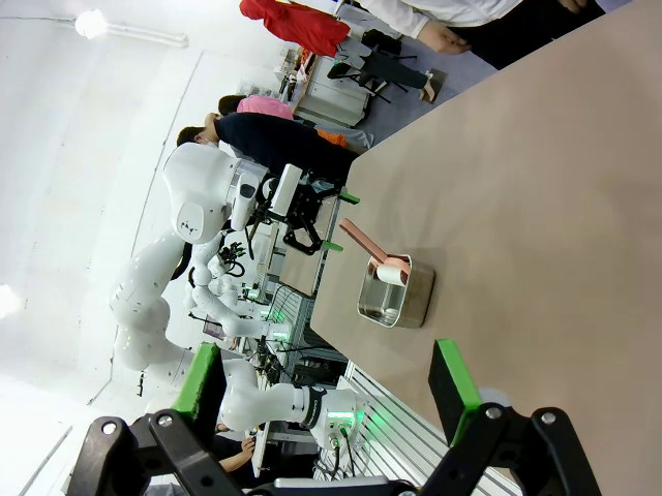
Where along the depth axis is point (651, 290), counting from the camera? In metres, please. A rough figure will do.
0.25 metres.

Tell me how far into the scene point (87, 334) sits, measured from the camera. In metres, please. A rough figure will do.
3.53 metres.

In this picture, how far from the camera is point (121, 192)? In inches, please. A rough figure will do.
141 inches.

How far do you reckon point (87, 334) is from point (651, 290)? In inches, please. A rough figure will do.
179 inches.

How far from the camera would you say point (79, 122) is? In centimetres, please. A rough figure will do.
331 centimetres.

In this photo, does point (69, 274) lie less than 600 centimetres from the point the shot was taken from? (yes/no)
Yes.

